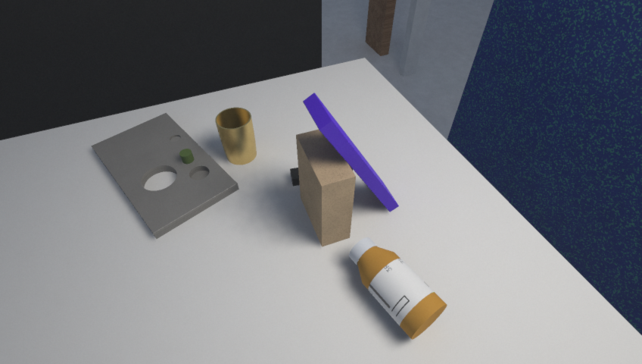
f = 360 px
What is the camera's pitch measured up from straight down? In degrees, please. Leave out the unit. 42
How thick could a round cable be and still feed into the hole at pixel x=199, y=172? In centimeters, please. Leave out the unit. 2.7
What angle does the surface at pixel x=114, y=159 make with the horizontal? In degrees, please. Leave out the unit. 0
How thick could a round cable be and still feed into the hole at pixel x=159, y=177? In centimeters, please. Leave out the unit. 4.6
